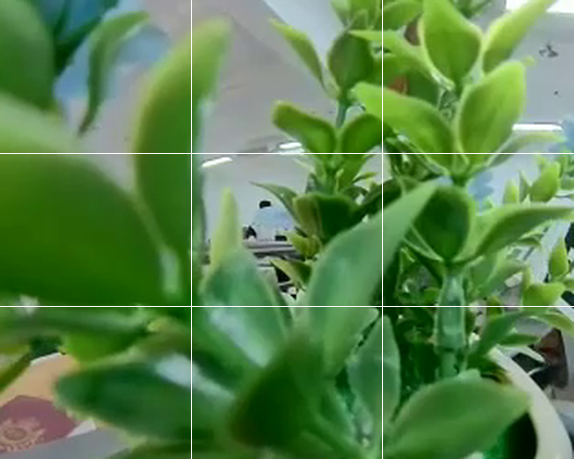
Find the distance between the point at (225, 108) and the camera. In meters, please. 4.74 m.
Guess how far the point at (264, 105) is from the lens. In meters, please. 4.58 m.
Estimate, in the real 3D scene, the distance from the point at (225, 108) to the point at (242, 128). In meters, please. 0.64 m.
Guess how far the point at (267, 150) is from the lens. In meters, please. 5.64 m.
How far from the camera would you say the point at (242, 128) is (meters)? 5.34 m.
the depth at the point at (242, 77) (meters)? 3.96 m.
